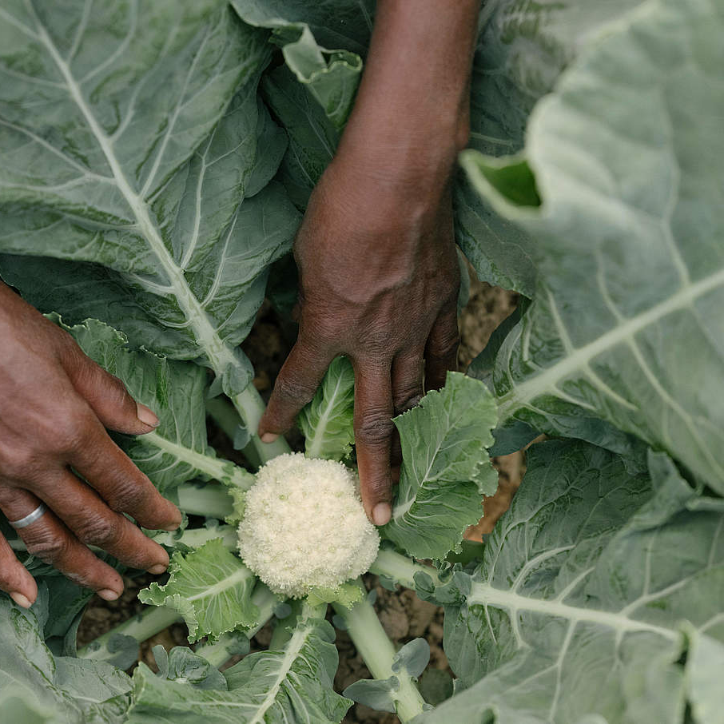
Any idea how wide the cauliflower is (cm)? Don't use digits.
Answer:
six centimetres
